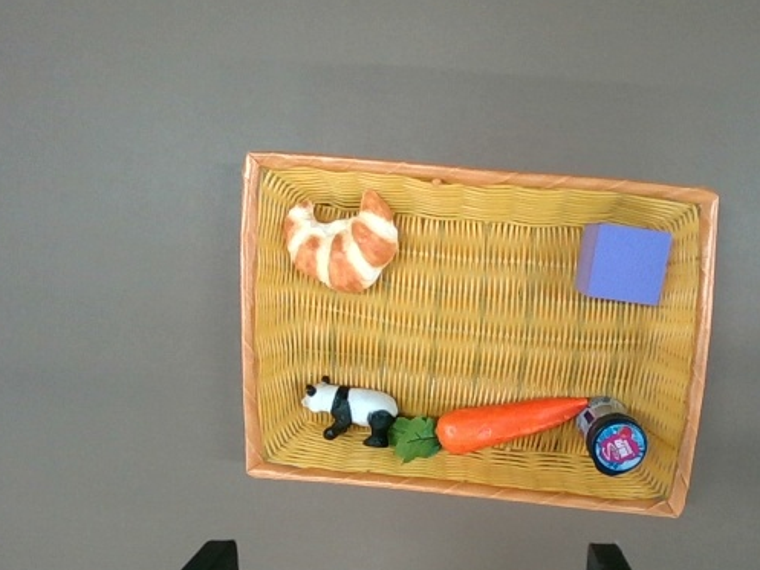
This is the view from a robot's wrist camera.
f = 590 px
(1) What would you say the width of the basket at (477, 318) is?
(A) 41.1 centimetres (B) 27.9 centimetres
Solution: B
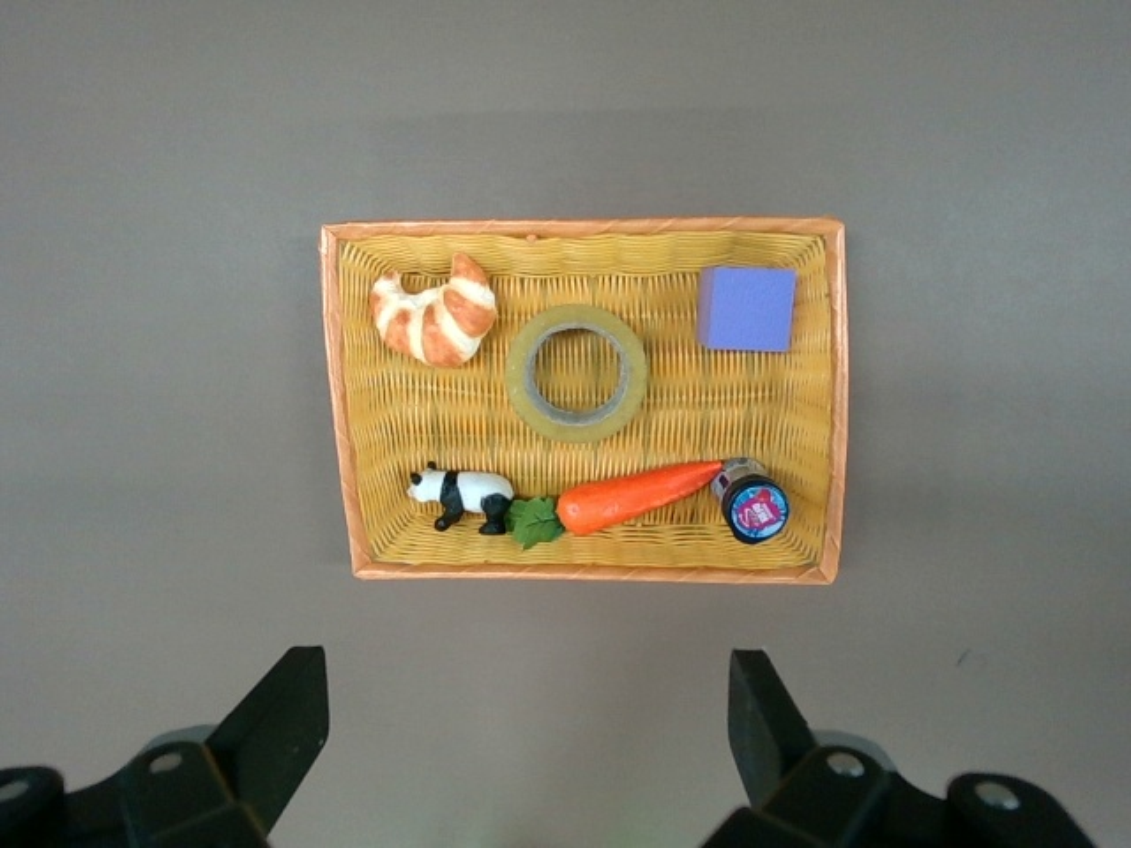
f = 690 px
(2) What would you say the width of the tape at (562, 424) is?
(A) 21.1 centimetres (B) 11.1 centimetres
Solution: B
